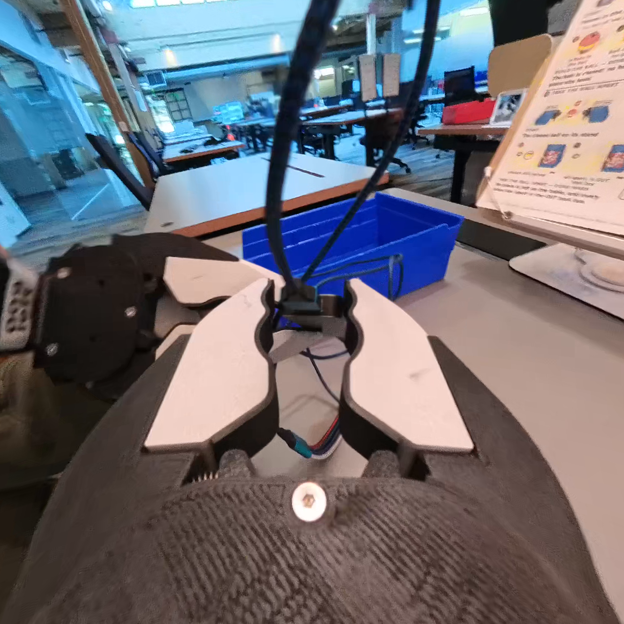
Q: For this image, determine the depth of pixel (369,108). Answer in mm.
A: about 3399 mm
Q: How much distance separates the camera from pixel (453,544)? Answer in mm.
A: about 47 mm
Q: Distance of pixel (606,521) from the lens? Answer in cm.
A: about 20.9 cm
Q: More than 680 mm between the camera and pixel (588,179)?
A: no
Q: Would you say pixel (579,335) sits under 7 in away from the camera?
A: no
